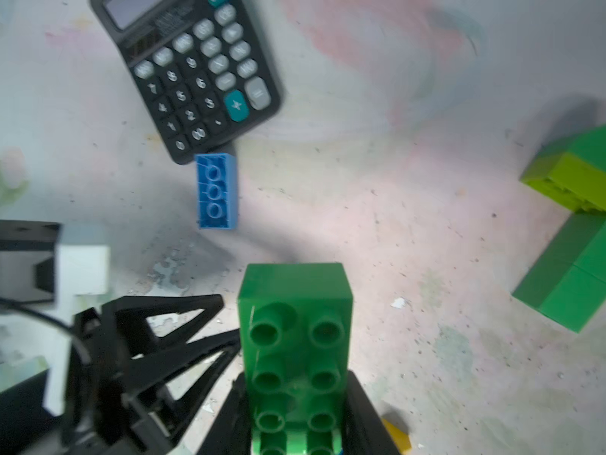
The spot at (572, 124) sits 22 centimeters from the camera.
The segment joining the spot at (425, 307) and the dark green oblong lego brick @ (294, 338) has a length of 21 centimeters.
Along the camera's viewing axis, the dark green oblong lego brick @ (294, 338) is 7 centimeters out.
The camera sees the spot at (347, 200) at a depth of 24 centimeters.
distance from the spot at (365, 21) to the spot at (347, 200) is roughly 14 centimeters
